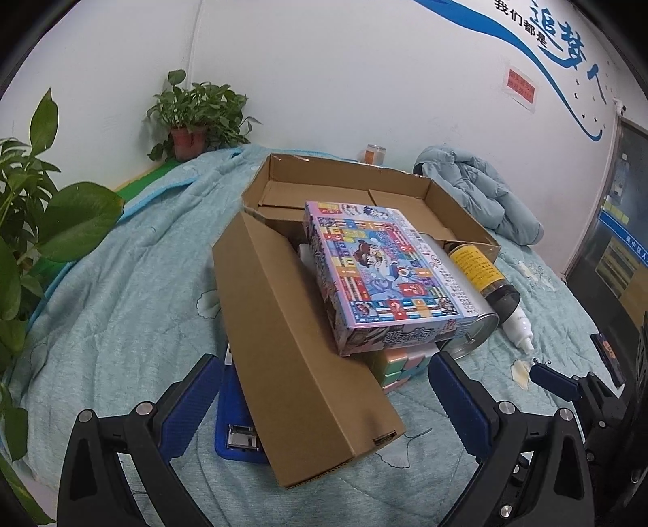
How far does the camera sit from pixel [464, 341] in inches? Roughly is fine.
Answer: Roughly 9 inches.
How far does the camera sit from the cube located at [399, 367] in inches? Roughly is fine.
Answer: Roughly 7 inches.
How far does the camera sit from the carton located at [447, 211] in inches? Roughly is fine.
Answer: Roughly 21 inches.
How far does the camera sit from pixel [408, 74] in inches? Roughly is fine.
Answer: Roughly 29 inches.
